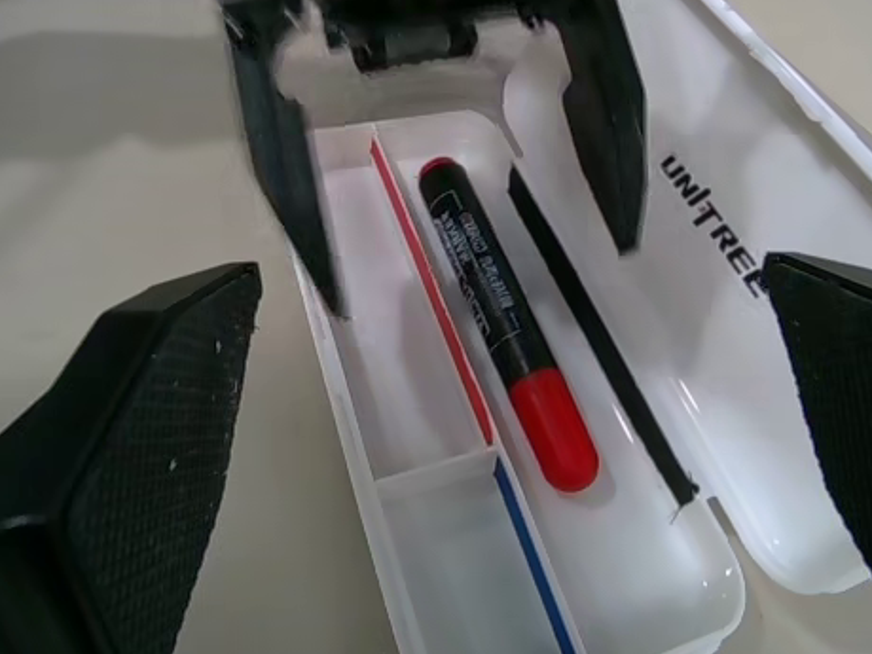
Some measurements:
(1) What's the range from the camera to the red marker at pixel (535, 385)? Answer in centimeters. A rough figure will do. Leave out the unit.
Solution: 22
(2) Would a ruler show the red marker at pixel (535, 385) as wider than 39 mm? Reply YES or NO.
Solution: NO
